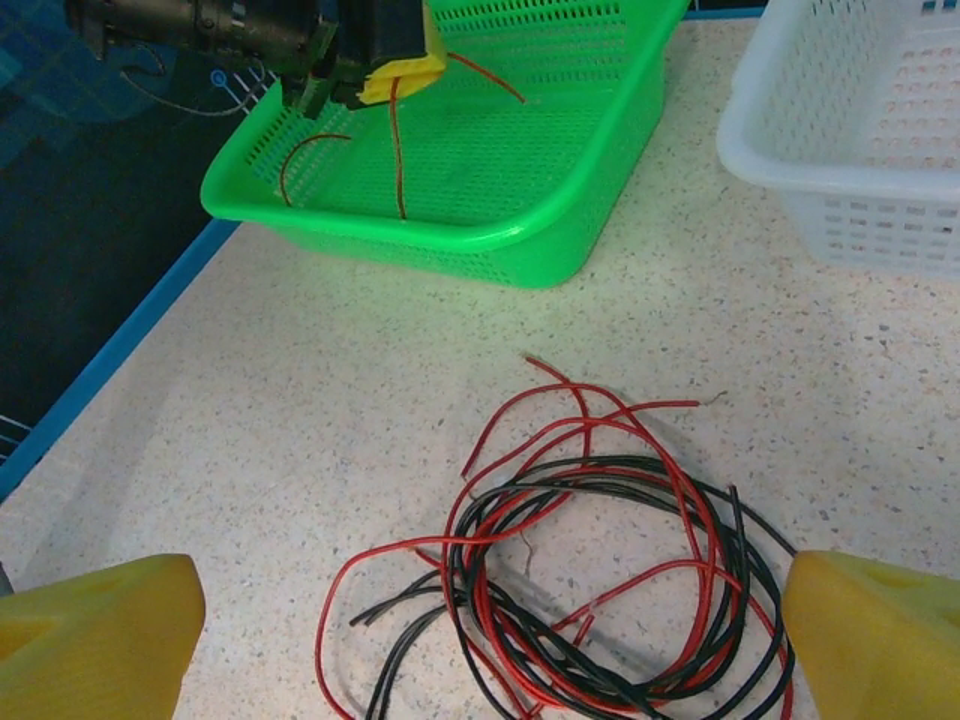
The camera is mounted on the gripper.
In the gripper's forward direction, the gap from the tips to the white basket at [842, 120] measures 305 mm.
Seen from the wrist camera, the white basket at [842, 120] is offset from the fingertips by 210 mm to the right.
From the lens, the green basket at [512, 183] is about 472 mm away.
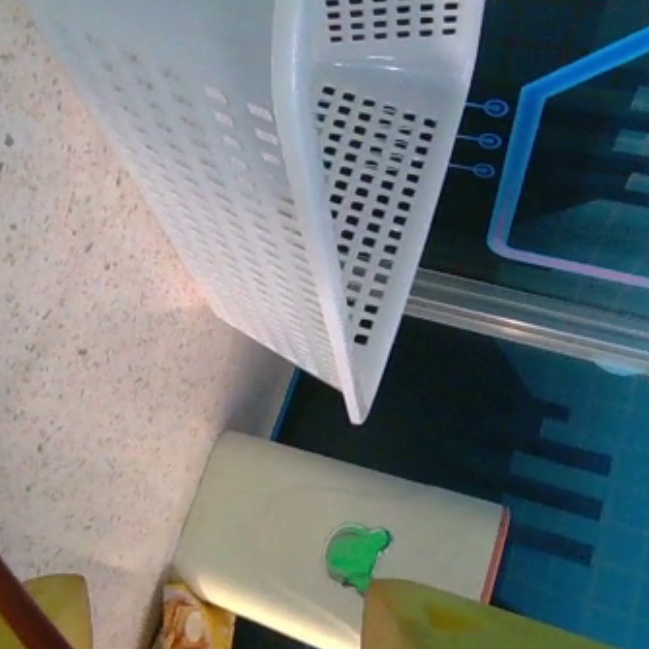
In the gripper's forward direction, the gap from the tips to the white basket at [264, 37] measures 100 mm.
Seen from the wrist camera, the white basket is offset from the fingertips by 7 mm to the right.
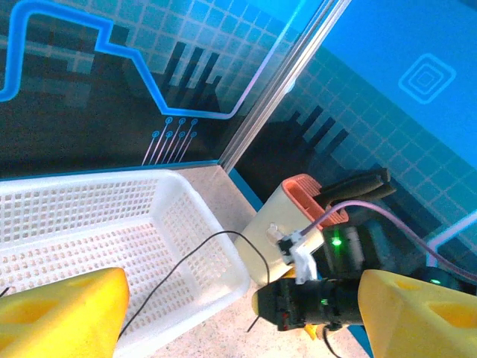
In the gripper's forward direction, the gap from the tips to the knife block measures 369 mm.
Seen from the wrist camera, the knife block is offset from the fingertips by 88 mm to the right.
